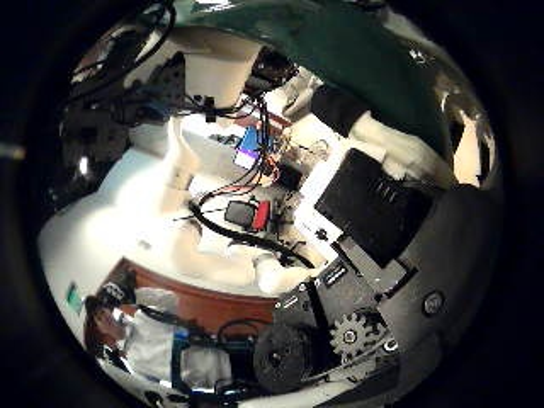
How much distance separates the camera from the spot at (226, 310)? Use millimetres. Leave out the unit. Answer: 1052
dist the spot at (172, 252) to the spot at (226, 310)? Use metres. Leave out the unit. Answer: 1.35
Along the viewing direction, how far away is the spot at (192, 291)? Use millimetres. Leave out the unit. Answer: 1039
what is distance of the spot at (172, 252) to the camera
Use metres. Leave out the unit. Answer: 0.22
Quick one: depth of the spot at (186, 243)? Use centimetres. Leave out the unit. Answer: 25
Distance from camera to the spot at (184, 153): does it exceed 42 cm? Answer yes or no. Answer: no
